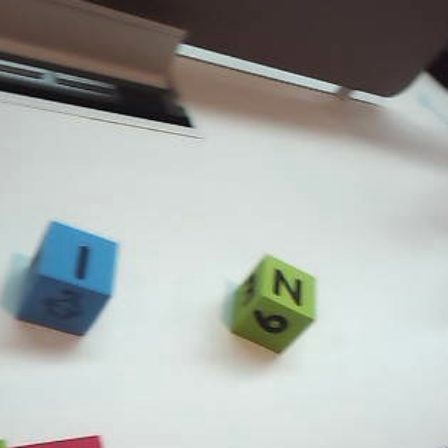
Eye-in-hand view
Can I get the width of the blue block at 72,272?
2.1 inches.
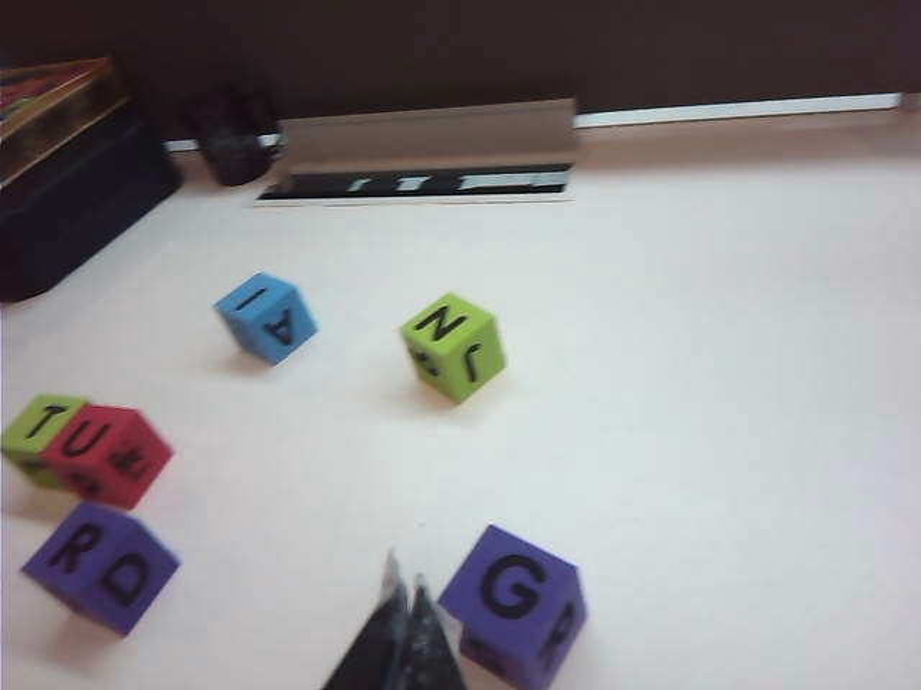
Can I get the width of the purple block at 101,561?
2.7 inches.
